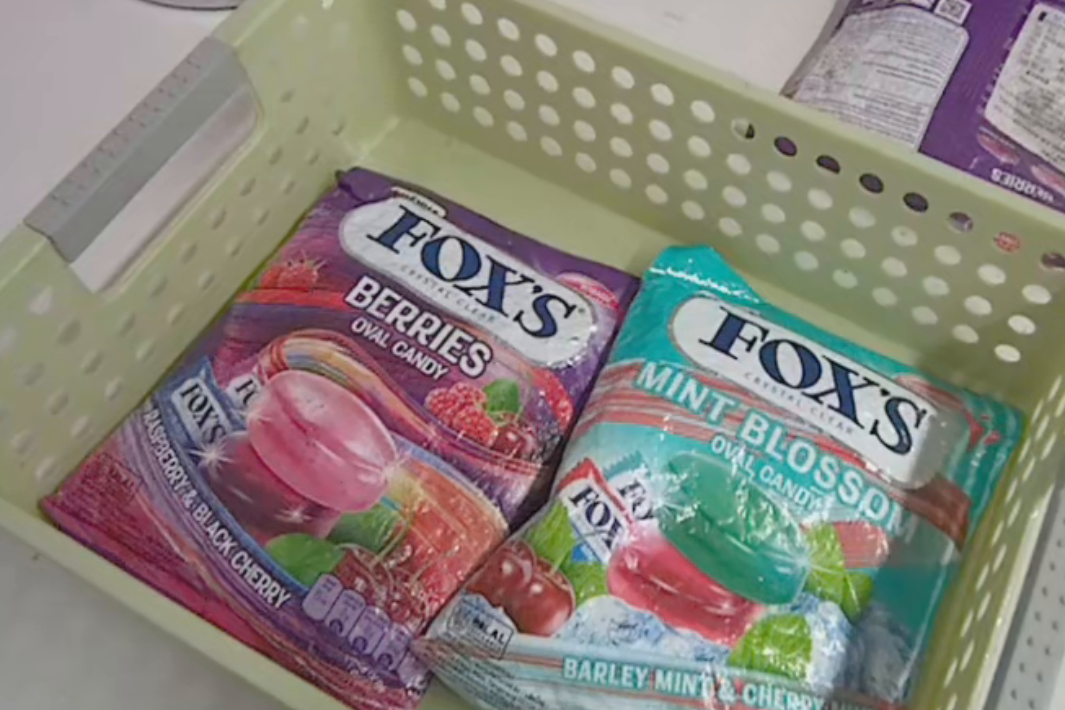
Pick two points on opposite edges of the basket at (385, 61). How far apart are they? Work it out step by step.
True span: about 29.7 cm
Edges: (118, 131), (1048, 683)
Span in pixels = sqrt((1048 - 118)^2 + (683 - 131)^2) = 1081 px
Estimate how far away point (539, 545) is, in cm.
32.2
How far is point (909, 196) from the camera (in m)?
0.34
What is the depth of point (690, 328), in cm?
36.9
